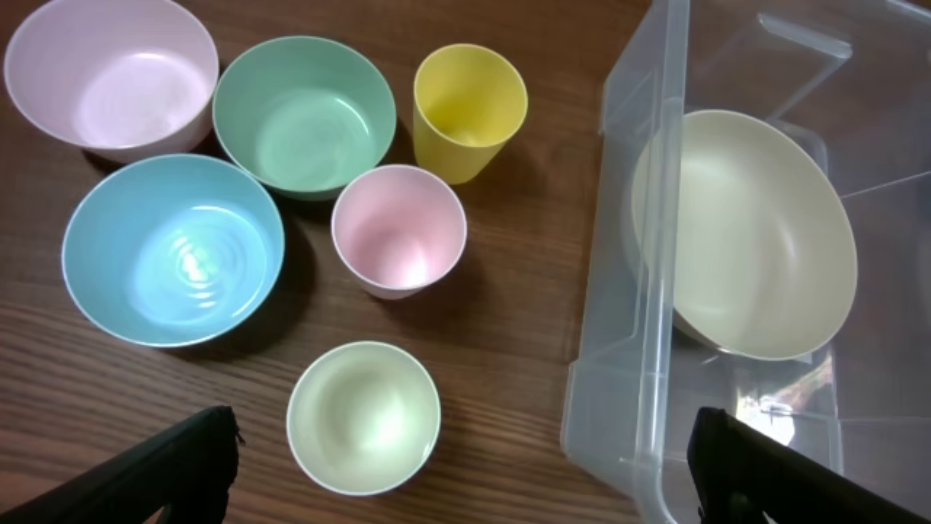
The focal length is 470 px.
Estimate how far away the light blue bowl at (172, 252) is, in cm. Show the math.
True size ≈ 11.7 cm
Edge pixels: (173, 155), (173, 345)
Size in the image = 345 − 155 = 190 px
Distance = focal length × true size ÷ size in the image = 470 × 11.7 ÷ 190 = 28.9 cm
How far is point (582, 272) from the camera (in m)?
0.382
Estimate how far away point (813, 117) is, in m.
0.446
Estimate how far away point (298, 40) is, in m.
0.331
